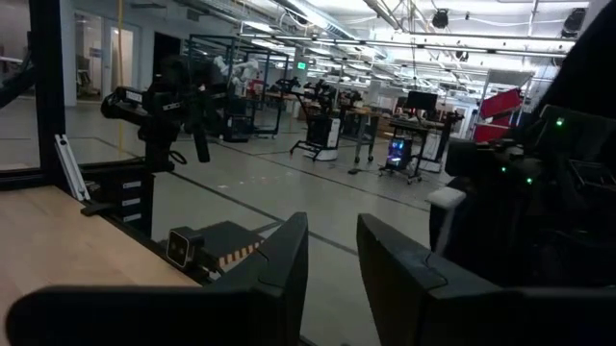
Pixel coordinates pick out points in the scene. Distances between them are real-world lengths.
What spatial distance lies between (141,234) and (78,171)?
0.256 meters

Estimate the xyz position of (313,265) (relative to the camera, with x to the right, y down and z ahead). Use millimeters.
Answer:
(24, 676, 2337)

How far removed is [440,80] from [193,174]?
14.718 ft

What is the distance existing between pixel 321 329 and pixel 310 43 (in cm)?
509.4

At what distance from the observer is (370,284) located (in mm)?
91

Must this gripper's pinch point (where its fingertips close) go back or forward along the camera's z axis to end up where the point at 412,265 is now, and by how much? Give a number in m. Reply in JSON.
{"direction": "back", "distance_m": 0.041}

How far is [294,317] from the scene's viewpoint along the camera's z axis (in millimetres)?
70

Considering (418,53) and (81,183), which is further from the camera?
(418,53)

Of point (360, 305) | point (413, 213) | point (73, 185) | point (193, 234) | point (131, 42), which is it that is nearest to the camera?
point (193, 234)

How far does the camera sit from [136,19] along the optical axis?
5.066 m

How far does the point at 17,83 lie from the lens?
576 mm

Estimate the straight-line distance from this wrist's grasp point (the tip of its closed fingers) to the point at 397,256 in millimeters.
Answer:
38

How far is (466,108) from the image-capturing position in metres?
5.072

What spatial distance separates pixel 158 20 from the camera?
16.977ft

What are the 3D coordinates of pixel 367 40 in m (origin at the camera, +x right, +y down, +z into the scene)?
(1.030, -2.436, 5.604)

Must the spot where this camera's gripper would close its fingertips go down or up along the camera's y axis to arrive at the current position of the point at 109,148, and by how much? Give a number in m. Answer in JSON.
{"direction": "up", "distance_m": 0.384}

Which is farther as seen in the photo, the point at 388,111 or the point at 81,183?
the point at 388,111

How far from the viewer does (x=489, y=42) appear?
5.259 metres

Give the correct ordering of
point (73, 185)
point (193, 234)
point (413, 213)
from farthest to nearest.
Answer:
point (413, 213), point (73, 185), point (193, 234)

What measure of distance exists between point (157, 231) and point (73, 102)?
404.2 cm

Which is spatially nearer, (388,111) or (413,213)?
(413,213)

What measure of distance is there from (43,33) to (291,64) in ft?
17.758

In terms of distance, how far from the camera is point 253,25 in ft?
17.715

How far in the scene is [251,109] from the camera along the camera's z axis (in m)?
5.745

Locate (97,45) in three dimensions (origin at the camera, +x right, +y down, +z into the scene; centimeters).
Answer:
(-345.3, -211.7, 501.4)

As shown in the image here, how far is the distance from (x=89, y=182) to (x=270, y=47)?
5337mm

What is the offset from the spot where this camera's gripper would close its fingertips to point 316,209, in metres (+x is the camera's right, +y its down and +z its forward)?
(0.057, 0.352, 3.367)
